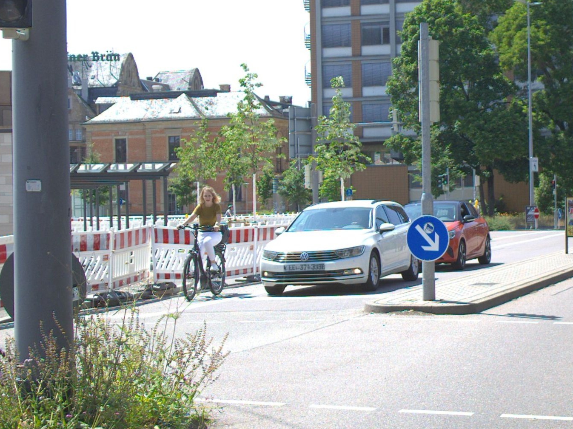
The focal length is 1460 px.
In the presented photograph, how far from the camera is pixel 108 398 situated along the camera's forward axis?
8499 mm

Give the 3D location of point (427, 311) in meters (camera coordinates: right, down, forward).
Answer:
(1.77, 1.20, 18.19)

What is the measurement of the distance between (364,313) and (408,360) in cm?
537

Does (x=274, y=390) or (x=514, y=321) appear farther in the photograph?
(x=514, y=321)

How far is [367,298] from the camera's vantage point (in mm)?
22042

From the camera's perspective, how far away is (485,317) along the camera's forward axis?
60.0 feet

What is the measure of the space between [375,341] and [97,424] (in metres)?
7.48

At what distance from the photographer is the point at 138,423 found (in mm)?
8564

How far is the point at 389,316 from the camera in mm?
18432

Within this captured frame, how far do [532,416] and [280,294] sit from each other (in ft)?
45.6

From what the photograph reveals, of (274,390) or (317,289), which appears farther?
(317,289)

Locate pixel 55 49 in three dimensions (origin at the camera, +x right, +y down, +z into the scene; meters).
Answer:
(-1.35, -0.96, 8.56)

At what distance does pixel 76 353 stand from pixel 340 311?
11.5 m

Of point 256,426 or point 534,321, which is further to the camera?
point 534,321

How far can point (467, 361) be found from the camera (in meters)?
13.5

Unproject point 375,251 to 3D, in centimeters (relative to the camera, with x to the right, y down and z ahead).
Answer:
(140, 58, 2294)

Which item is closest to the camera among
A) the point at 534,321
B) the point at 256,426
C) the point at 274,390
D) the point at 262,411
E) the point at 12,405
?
the point at 12,405

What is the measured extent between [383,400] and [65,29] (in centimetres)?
405

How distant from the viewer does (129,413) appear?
8392 millimetres

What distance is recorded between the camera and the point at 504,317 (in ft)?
59.7

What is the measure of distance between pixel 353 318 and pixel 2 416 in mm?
11105

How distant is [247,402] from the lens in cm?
1087

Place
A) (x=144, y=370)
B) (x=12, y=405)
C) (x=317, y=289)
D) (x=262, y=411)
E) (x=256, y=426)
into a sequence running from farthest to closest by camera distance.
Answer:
(x=317, y=289) → (x=262, y=411) → (x=256, y=426) → (x=144, y=370) → (x=12, y=405)
